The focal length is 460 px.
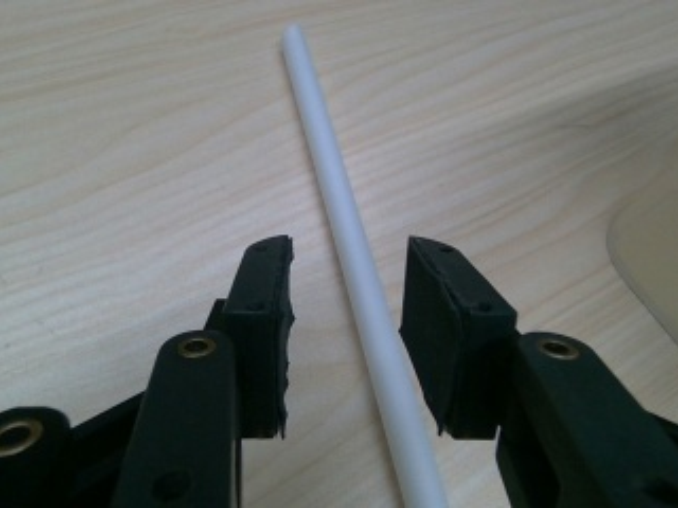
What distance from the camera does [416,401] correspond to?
15.3 centimetres

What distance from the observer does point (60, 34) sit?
0.208 m

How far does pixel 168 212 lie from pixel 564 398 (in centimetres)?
15.0

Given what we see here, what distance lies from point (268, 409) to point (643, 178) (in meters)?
0.226

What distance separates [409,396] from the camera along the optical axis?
0.496ft

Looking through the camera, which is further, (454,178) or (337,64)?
(337,64)

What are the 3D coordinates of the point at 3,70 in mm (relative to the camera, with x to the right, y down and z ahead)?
(-148, -81, 192)

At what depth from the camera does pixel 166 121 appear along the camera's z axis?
194mm

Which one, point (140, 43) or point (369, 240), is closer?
point (369, 240)

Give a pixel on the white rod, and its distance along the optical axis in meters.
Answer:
[348, 233], 0.176 meters

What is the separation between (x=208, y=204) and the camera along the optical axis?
178 mm

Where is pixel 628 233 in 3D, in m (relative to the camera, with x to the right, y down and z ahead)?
(0.116, -0.008, 0.192)

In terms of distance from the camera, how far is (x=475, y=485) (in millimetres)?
146

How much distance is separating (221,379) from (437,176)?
0.533 ft

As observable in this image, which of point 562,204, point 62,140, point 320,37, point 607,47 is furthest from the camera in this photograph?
point 607,47

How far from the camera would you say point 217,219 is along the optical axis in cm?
17.5

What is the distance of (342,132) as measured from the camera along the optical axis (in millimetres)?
209

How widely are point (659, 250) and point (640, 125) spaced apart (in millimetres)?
101
